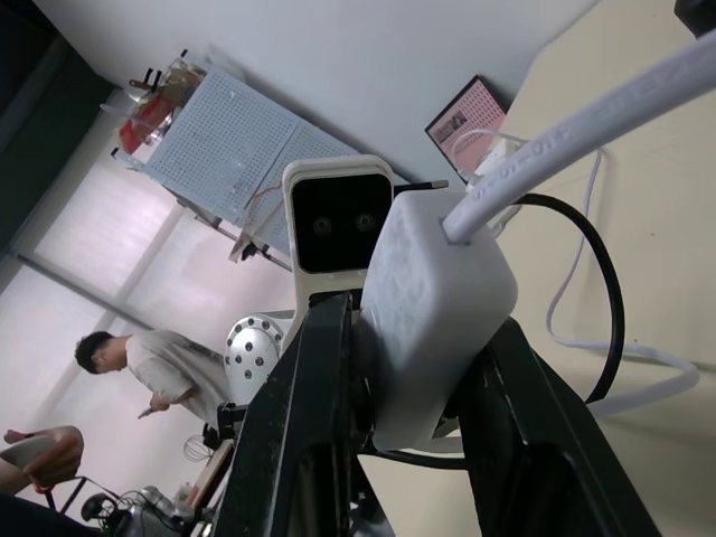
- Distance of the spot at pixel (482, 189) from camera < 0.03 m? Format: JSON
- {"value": false}
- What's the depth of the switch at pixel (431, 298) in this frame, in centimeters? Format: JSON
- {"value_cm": 6.5}
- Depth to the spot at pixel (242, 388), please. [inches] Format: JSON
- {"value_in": 11.3}
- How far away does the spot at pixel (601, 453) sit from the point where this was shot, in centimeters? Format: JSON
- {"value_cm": 6.0}
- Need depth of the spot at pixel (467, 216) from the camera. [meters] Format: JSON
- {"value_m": 0.067}
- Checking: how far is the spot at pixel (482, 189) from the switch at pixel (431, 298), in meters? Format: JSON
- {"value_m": 0.018}
